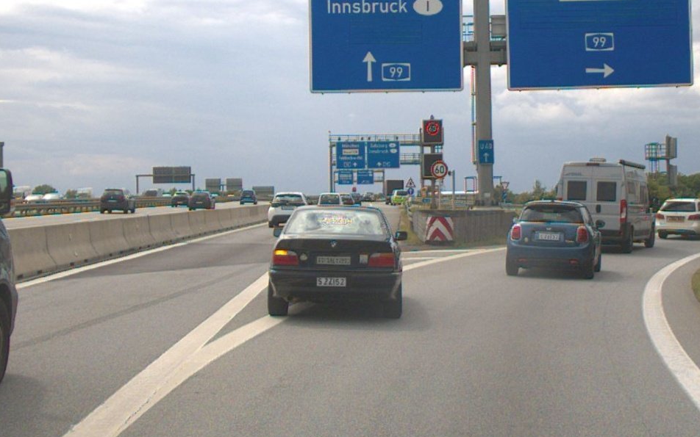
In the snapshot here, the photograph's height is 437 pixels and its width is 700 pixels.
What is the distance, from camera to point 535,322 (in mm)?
14637

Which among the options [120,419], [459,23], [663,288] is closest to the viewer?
[120,419]

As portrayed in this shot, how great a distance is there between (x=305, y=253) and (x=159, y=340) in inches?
88.5

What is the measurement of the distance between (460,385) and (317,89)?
35469 millimetres

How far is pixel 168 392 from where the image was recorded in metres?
9.18

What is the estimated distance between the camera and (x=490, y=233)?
3795 centimetres

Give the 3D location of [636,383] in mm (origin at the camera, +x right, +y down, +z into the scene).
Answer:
(2351, 1290, 9757)

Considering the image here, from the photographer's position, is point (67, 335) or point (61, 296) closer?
point (67, 335)

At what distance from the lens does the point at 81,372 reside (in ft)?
33.3

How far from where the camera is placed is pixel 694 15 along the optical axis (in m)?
44.5

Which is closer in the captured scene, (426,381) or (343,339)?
(426,381)

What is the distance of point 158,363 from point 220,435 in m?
3.30

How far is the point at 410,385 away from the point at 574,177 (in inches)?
991

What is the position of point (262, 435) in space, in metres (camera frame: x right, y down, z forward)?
(-0.56, 1.31, 7.60)

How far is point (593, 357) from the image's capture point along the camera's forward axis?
11510 mm

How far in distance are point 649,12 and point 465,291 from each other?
1121 inches

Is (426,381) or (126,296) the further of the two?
(126,296)

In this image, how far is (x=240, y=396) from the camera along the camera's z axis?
9069 millimetres

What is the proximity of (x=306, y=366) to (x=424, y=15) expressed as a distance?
35.1m

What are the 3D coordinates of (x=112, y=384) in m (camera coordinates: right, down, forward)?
(-1.91, 1.27, 9.60)

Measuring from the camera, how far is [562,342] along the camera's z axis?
12.5 meters

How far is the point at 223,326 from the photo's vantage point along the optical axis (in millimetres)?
13679

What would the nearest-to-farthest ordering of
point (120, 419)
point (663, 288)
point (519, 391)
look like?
point (120, 419), point (519, 391), point (663, 288)
